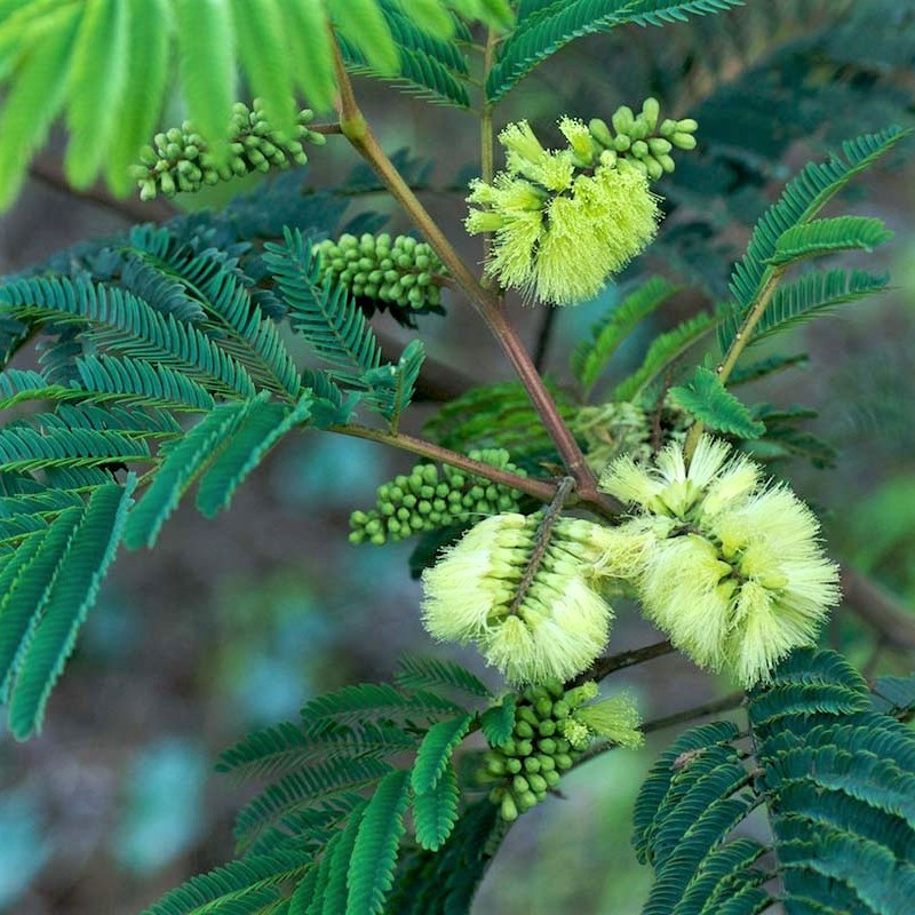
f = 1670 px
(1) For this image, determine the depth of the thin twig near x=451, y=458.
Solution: Around 0.357 m.
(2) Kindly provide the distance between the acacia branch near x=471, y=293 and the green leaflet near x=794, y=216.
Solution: Around 0.072 m.
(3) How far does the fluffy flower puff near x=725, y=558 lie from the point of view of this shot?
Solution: Around 0.342 m.
